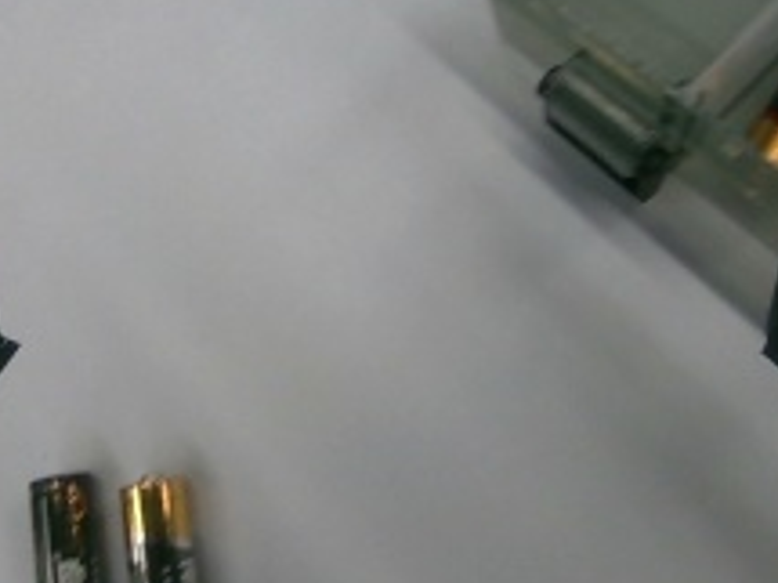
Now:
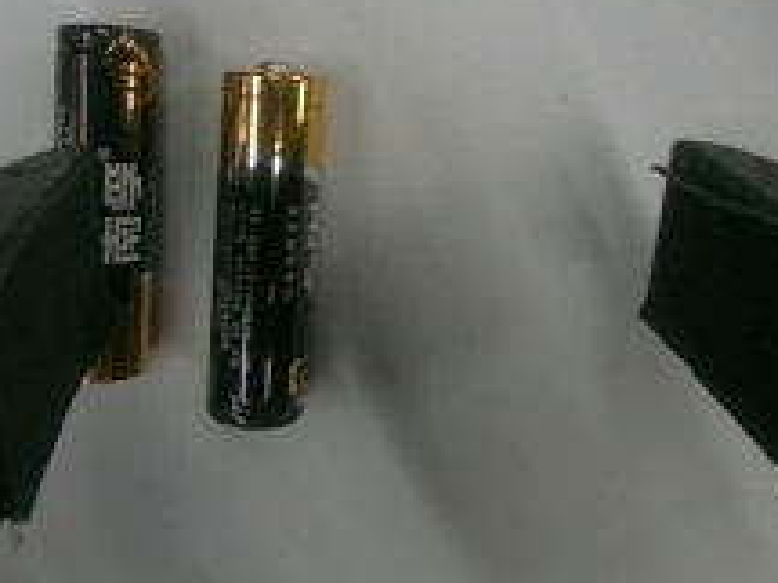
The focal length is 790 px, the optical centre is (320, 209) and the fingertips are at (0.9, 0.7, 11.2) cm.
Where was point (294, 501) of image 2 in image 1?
out of view
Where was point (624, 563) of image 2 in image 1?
out of view
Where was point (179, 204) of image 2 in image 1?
[114, 581]
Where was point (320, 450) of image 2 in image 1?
out of view
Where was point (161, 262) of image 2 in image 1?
out of view
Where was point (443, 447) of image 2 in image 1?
out of view
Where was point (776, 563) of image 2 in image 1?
out of view
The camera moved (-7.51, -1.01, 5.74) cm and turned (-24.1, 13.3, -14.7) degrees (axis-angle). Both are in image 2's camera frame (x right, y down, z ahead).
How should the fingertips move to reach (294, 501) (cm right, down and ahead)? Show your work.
Match in image 1: out of view, so can't triangulate
Estimated depth ≈ 12.4 cm
Right of the camera = (x - centre x) × depth / focal length = (294 - 320) × 12.4 / 790 = -0.4 cm
Down from the camera = (y - centre y) × depth / focal length = (501 - 209) × 12.4 / 790 = 4.6 cm
From the fingertips = (right, down, depth) - fingertips = (-0.4, 4.6, 12.4) - (0.9, 0.7, 11.2) = (-1.3, 3.9, 1.2) cm
Between the fingers? no
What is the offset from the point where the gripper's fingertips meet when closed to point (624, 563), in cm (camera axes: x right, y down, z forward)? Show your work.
Match in image 1: out of view, so can't triangulate
Estimated depth ≈ 12.2 cm
Right of the camera = (x - centre x) × depth / focal length = (624 - 320) × 12.2 / 790 = 4.7 cm
Down from the camera = (y - centre y) × depth / focal length = (563 - 209) × 12.2 / 790 = 5.5 cm
From the fingertips = (right, down, depth) - fingertips = (4.7, 5.5, 12.2) - (0.9, 0.7, 11.2) = (3.8, 4.8, 1.0) cm
Between the fingers? no
